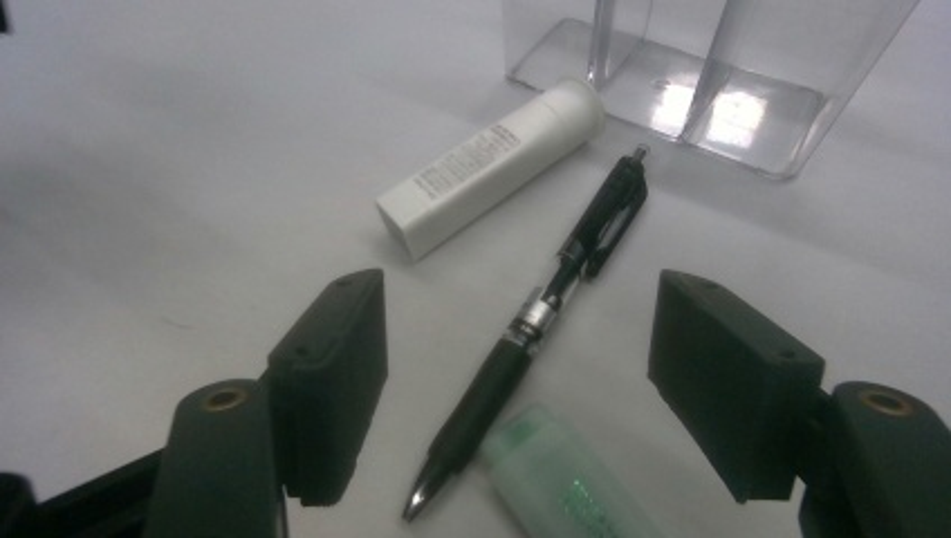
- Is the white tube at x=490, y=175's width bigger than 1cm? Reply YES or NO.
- YES
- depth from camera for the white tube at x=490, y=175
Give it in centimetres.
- 17.0cm
